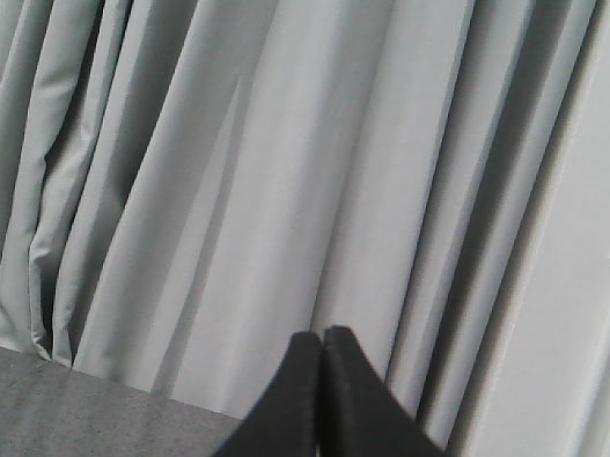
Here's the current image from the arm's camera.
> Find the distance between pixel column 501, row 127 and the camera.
about 746 mm
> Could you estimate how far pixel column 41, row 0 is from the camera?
about 729 mm
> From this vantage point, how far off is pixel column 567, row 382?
about 739 mm
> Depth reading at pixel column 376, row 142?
about 743 mm
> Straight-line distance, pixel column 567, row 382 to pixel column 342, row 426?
about 761 mm
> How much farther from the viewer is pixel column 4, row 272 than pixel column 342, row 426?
about 677 mm
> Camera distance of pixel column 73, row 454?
about 567 mm
